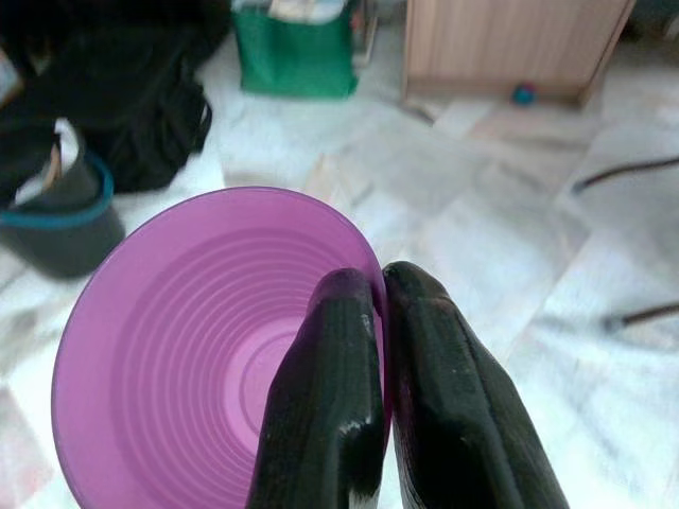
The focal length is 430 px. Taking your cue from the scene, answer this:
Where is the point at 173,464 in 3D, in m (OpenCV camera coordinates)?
(-0.045, 0.055, 0.112)

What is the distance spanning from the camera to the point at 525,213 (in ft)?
3.611

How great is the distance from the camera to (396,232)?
42.02 inches

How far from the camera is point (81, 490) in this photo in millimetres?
84

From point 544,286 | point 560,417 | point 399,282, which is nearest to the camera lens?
point 399,282

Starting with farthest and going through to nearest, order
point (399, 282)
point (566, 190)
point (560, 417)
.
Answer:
point (566, 190) → point (560, 417) → point (399, 282)

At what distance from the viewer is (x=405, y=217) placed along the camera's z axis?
109.7 cm

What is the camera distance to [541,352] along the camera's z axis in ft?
2.920

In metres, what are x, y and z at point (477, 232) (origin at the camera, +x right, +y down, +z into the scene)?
(0.325, -0.052, 1.065)

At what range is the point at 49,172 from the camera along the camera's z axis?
896mm

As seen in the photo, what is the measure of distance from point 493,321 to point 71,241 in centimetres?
93.3

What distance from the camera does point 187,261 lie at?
0.419 ft

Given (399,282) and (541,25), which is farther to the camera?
(541,25)

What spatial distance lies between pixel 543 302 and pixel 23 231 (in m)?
1.109

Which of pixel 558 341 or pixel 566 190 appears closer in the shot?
pixel 558 341

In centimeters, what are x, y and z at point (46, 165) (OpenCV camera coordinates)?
(-63.3, -18.6, 91.3)

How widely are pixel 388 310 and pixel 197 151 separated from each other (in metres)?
1.282

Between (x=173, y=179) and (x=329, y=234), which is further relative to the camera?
(x=173, y=179)

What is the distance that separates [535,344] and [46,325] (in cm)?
106.3

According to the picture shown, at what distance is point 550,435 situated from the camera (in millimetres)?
805

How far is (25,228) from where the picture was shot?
2.896 ft

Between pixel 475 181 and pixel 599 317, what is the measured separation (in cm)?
45.4

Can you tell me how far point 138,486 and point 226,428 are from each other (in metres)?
0.039
